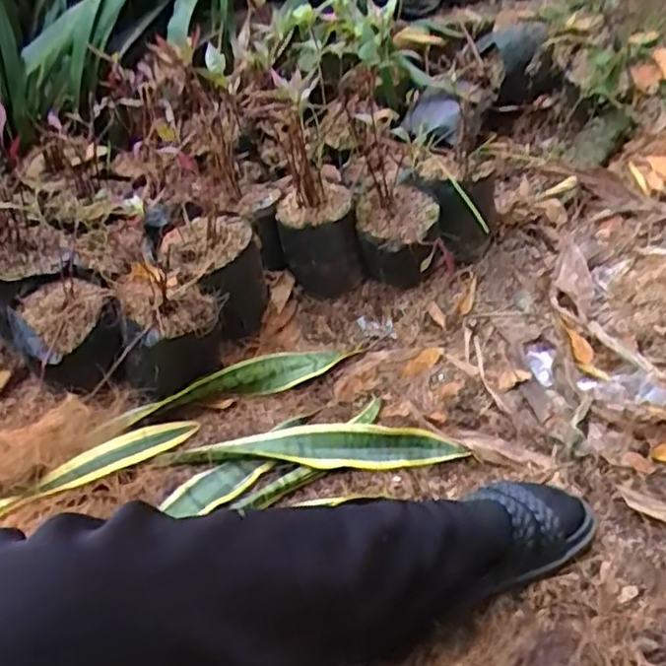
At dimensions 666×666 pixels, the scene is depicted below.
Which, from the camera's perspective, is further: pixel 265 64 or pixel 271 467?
pixel 265 64

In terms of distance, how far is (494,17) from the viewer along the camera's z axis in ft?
3.55

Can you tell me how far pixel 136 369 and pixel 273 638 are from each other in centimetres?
45.1

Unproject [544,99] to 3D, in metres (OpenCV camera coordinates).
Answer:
(0.325, -0.359, 1.036)

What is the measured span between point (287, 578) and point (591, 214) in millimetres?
737

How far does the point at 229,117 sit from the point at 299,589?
0.67 m

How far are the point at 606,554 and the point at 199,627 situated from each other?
1.519 ft

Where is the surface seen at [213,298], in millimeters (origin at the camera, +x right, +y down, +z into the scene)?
(-134, -39, 754)

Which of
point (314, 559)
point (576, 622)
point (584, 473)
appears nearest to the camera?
point (314, 559)

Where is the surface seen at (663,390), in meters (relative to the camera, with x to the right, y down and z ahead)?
(0.357, 0.062, 0.727)

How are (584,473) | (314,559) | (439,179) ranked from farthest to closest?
1. (439,179)
2. (584,473)
3. (314,559)

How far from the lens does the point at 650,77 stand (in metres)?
1.02

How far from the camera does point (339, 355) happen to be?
834mm

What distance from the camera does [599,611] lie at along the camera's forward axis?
596mm

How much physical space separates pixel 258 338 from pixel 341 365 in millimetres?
113

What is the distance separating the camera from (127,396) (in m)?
0.73

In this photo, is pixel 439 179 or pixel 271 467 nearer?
pixel 271 467

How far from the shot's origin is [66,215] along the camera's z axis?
0.85 metres

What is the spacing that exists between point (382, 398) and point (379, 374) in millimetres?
31

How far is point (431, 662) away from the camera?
575 millimetres

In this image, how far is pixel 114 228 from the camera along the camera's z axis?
0.83 meters

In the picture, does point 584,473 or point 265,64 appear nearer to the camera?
point 584,473

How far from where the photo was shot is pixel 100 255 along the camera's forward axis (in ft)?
2.67
